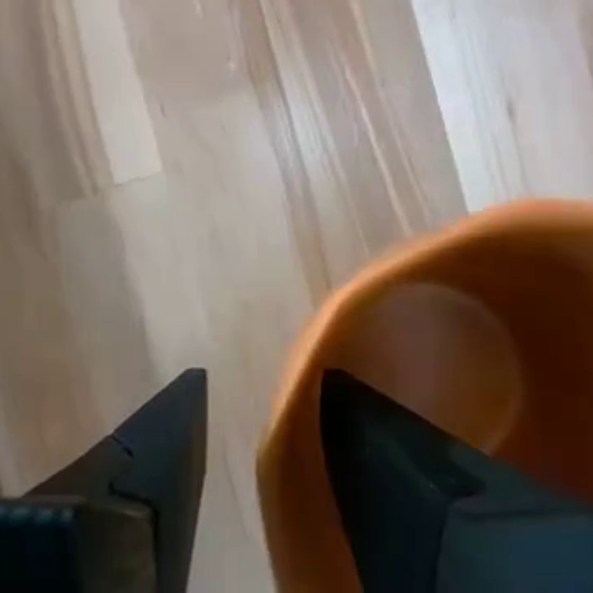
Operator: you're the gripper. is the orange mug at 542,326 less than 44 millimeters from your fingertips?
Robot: no
